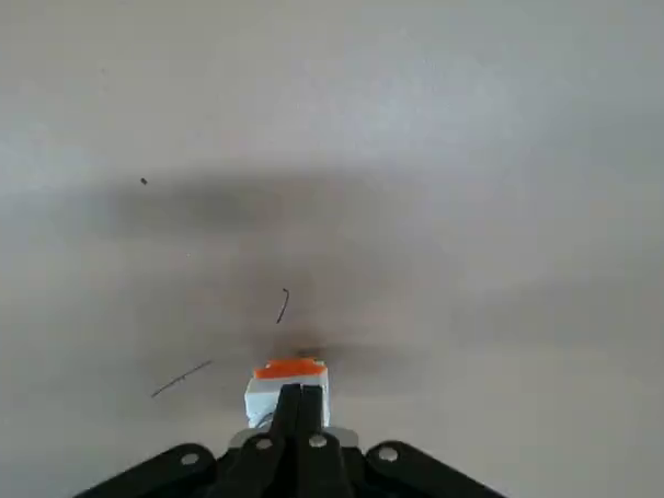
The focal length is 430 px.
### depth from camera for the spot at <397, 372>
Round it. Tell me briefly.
Estimated at 24 cm.

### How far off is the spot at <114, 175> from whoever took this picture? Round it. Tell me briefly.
It's about 21 cm away.

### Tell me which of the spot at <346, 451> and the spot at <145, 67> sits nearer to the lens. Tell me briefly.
The spot at <346, 451>, it seems.

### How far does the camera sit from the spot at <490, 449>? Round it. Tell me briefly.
Its depth is about 25 cm.

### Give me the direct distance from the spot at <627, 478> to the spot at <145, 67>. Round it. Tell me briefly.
It's about 35 cm.

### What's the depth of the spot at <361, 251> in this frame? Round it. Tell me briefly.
Maybe 22 cm.

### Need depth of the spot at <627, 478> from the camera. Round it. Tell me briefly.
Somewhere near 25 cm.

